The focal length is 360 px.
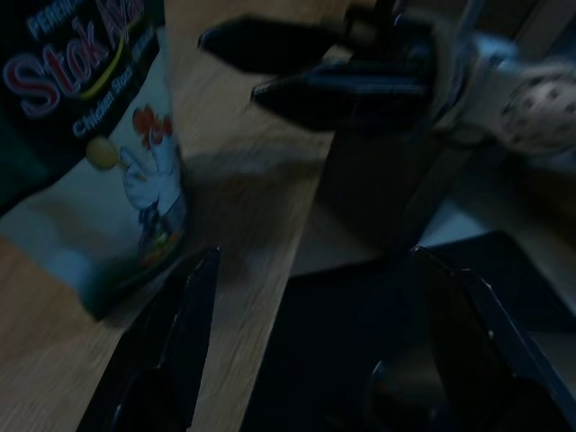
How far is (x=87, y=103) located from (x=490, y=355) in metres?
0.135

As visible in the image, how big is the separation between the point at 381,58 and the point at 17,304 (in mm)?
234

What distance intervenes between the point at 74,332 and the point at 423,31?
9.61 inches

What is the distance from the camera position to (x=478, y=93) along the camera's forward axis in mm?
223

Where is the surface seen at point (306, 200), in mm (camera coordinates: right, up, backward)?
(13, 10, -254)

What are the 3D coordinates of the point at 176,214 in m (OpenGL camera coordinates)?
(-0.061, 0.000, -0.199)

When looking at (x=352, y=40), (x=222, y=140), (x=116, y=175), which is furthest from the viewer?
(x=222, y=140)

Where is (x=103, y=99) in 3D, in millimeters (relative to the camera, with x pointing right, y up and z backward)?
(-66, 41, -128)

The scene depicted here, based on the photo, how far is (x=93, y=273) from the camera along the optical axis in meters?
0.158

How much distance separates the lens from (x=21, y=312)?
0.573 feet

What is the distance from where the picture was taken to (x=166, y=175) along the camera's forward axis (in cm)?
17.9

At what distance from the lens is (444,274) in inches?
3.44

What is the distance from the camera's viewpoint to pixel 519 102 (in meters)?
0.218

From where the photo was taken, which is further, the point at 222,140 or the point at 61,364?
the point at 222,140

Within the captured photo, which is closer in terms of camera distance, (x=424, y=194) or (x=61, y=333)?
(x=61, y=333)

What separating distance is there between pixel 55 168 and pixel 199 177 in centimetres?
13.4

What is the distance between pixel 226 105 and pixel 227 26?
137 millimetres

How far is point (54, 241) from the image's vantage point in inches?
5.14

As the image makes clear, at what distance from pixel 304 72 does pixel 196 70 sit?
0.216 meters

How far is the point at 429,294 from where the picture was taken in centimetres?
9.5

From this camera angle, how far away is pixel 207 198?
0.781ft

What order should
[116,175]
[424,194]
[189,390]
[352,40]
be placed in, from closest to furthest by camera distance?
[189,390] → [116,175] → [352,40] → [424,194]

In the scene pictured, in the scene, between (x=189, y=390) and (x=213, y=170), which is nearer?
(x=189, y=390)
